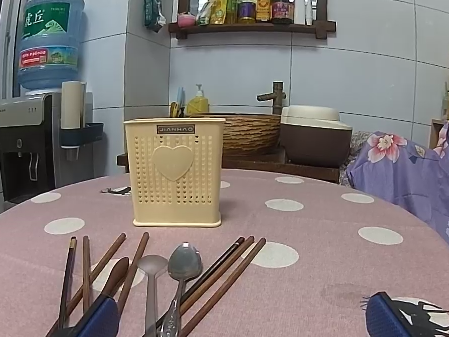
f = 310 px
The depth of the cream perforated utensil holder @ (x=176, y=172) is 0.42 m.
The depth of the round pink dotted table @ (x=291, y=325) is 0.25 m.
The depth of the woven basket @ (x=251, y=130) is 1.01 m.
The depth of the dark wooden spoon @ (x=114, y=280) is 0.28 m.
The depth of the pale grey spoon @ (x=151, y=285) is 0.29 m.
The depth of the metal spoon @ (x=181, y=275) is 0.31 m.
